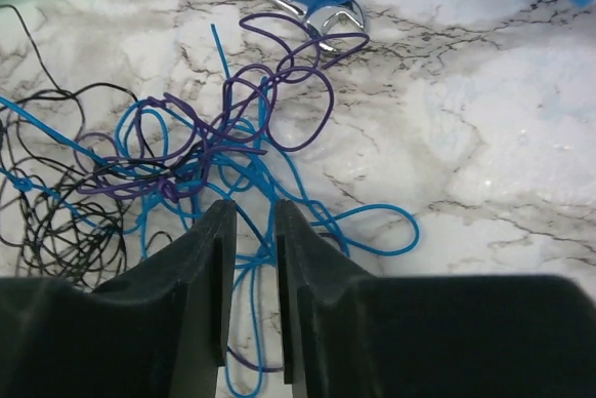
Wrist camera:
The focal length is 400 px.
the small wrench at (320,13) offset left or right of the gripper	Right by 32 millimetres
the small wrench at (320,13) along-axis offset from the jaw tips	104 millimetres
